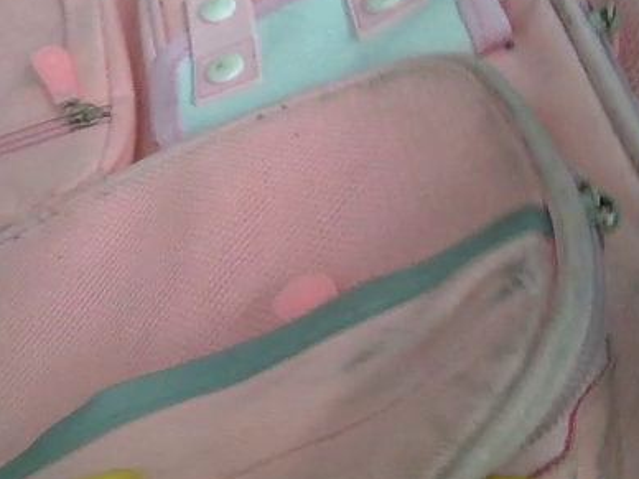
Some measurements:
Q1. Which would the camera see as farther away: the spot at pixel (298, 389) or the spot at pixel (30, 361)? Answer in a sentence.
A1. The spot at pixel (30, 361) is farther.

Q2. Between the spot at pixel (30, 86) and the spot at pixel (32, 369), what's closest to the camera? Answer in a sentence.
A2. The closer one is the spot at pixel (32, 369).

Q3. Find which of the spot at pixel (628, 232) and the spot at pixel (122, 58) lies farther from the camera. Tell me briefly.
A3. Probably the spot at pixel (122, 58).

